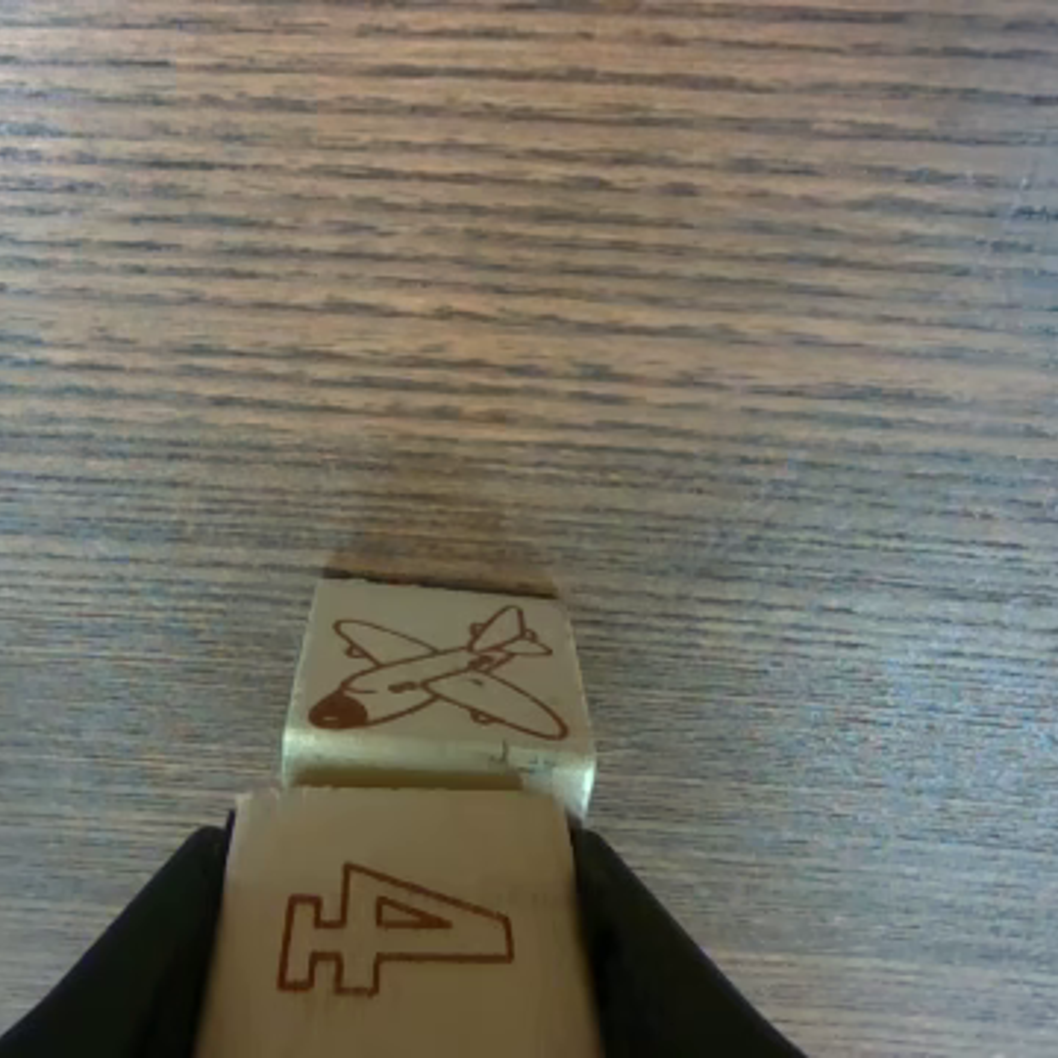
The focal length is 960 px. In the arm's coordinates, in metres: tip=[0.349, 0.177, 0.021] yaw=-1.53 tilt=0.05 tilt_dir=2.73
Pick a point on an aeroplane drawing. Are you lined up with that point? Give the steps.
Aeroplane drawing: at (421, 674)
Going straight down, the gripper lands at: (407, 683)
Error right in the picture ≈ 0.003 m
Error up in the picture ≈ 0.015 m
Picture right, in the arm's axes = (cos(yaw), sin(yaw)) = (cos(-1.53), sin(-1.53)) = (0.041, -0.999)
Picture up, in the arm's axes = (-sin(yaw), cos(yaw)) = (0.999, 0.041)
Move = error right * picture right + error up * picture up = 0.003 * (0.041, -0.999) + 0.015 * (0.999, 0.041) = (0.015, -0.002) m
Goal = tip + move = (0.349, 0.177) + (0.015, -0.002) = (0.364, 0.175) m
Distance to move = sqrt(0.015^2 + (-0.002)^2) = 0.015 m
Lined up (within 0.02 m)? 0.015 < 0.02, so yes
